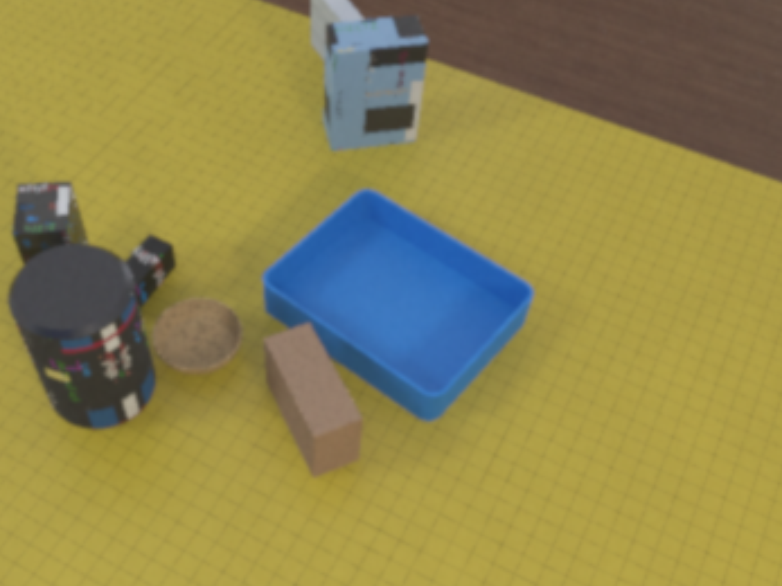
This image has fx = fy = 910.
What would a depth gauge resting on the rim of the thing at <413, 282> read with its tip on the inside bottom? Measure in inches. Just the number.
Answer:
1.1
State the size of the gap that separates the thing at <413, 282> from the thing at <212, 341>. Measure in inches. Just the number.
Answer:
1.0
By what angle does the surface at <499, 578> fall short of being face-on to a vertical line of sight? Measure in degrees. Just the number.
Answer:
0
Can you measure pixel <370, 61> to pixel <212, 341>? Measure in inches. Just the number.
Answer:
9.8
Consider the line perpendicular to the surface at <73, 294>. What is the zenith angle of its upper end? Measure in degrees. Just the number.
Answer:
0
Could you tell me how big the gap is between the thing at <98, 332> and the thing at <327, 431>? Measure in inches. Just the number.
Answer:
3.0
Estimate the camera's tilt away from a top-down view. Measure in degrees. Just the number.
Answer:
39
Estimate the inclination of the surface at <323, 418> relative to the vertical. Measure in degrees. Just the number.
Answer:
89
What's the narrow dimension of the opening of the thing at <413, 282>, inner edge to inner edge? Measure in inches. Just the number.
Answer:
4.7
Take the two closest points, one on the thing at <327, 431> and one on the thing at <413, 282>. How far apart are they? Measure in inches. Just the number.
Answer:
0.7
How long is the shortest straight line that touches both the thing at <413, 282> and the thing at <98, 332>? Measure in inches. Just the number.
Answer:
3.6
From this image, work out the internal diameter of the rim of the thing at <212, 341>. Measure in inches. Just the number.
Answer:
2.4
